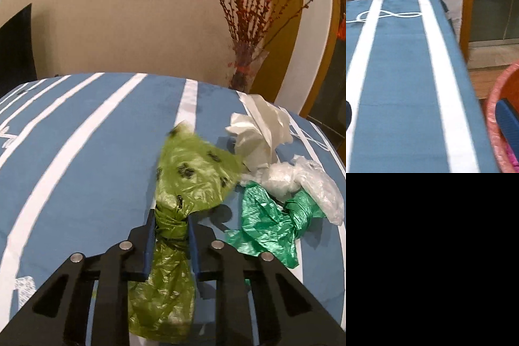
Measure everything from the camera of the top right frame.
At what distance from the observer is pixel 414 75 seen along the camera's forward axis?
0.264 metres

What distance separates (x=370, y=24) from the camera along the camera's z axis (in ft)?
1.200

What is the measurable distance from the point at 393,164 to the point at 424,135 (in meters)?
0.047

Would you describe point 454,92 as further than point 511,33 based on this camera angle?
No

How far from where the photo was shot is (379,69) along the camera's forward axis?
10.57 inches

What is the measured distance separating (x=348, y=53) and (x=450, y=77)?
0.601 feet

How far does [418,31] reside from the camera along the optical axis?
34.7 centimetres

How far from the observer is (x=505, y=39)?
1.563 m

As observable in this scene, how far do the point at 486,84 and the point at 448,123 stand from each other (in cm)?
113.8

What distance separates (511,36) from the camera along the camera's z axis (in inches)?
60.82

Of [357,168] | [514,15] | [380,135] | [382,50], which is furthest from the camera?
[514,15]

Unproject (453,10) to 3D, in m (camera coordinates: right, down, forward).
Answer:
(0.124, -0.429, 0.974)

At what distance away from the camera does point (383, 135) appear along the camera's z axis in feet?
0.646

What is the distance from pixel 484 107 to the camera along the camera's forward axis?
0.801ft

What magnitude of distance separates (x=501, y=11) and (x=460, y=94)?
53.86 inches

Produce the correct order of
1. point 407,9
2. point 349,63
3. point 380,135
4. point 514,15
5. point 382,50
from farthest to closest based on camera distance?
point 514,15
point 407,9
point 382,50
point 349,63
point 380,135

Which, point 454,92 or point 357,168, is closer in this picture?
point 357,168

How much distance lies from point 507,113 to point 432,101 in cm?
14.1

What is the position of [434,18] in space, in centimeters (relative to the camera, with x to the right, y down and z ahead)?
(0.6, -15.1, 38.6)

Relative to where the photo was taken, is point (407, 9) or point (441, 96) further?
point (407, 9)

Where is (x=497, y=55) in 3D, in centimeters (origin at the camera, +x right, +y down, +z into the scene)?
(56.9, -25.6, 150.2)

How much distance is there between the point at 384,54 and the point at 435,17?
0.540 feet

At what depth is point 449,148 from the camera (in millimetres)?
189
